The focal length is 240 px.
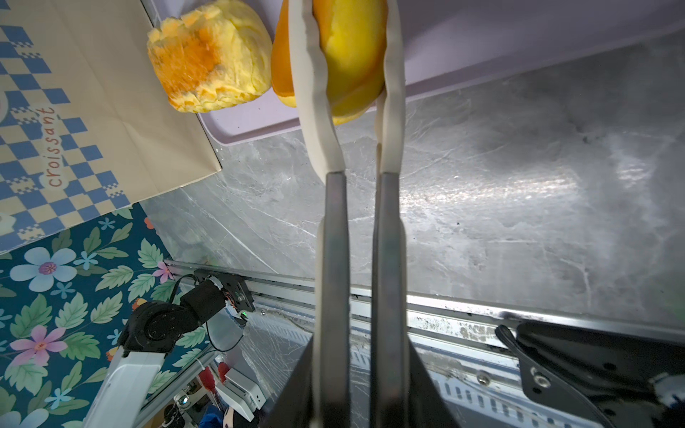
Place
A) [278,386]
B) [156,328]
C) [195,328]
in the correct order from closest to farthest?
[156,328] < [195,328] < [278,386]

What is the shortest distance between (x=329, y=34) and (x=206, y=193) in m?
0.365

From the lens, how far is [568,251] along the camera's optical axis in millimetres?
148

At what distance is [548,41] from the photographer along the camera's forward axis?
0.114 m

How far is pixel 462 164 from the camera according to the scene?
16.0cm

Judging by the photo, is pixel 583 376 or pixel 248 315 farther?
pixel 248 315

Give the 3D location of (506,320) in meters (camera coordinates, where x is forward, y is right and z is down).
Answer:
(0.187, 0.115, 0.083)

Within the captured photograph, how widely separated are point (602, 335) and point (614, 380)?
2.4 centimetres

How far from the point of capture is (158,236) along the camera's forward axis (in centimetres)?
66.6

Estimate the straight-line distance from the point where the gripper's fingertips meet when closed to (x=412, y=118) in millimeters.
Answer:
134

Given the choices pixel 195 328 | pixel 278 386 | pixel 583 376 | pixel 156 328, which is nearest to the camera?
pixel 583 376

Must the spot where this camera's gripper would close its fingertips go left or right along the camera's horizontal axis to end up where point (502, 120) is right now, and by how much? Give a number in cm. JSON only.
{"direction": "right", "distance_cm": 8.4}

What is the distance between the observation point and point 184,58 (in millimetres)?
193

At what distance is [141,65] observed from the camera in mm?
261

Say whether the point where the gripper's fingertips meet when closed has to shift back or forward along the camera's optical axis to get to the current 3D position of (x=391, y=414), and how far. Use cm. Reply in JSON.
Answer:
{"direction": "back", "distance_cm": 3.8}

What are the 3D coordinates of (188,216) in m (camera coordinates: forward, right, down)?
(0.450, -0.320, 0.016)

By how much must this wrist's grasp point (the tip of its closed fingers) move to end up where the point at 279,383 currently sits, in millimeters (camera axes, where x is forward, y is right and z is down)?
(450, -180, 327)

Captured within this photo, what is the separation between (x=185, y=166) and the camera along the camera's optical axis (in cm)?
28.3

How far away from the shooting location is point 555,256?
0.502 feet

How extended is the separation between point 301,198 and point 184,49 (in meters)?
0.149

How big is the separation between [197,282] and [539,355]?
0.627 meters

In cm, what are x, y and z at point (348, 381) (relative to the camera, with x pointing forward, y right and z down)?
(6.1, -0.3, 4.2)

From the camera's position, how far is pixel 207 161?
30.2cm

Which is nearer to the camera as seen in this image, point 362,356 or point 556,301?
point 556,301

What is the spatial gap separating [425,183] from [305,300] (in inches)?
9.70

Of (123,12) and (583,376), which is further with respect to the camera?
(123,12)

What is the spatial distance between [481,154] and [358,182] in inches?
3.85
